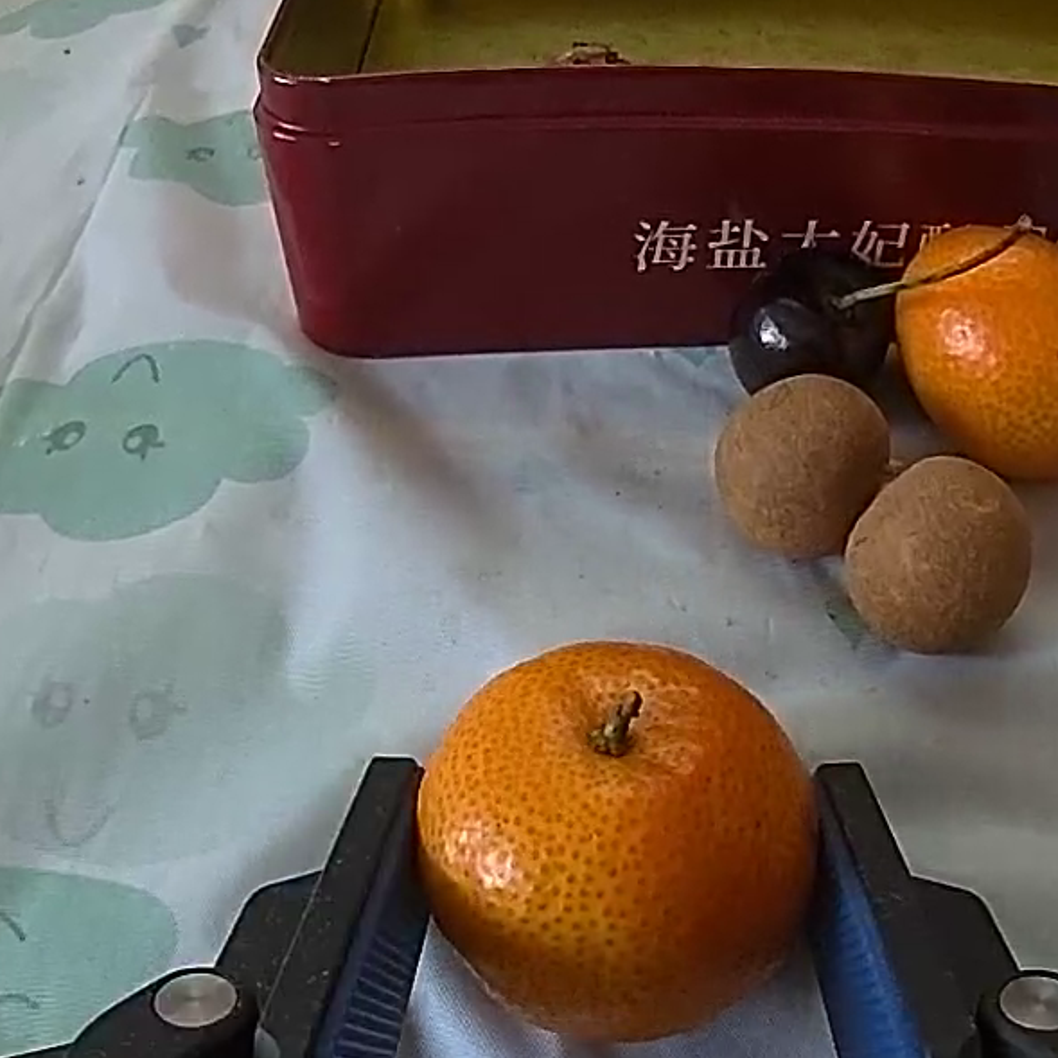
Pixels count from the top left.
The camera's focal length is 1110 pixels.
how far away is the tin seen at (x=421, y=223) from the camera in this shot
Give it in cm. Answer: That's 16.6 centimetres.
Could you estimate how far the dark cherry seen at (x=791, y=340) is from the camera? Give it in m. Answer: 0.158 metres or so.
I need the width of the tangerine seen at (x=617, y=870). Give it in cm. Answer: That'd be about 3.8 centimetres.
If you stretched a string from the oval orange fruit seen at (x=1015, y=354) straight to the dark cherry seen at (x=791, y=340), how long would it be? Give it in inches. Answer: The distance is about 1.3 inches.
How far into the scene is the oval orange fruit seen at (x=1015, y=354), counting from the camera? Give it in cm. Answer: About 14.8 centimetres from the camera.
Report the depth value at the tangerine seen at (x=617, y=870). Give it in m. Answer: Roughly 0.093 metres.
